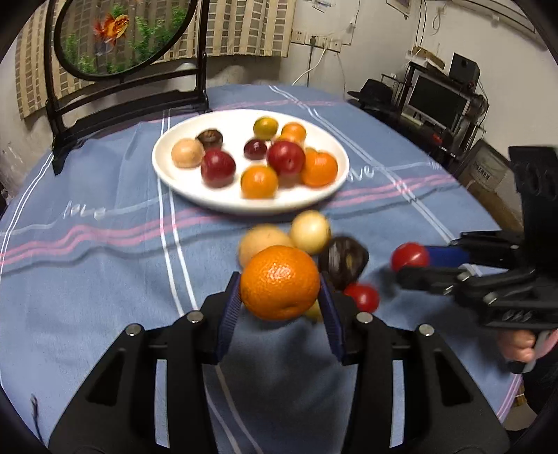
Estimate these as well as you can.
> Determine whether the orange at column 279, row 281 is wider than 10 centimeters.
no
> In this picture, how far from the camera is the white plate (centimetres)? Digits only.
33.1
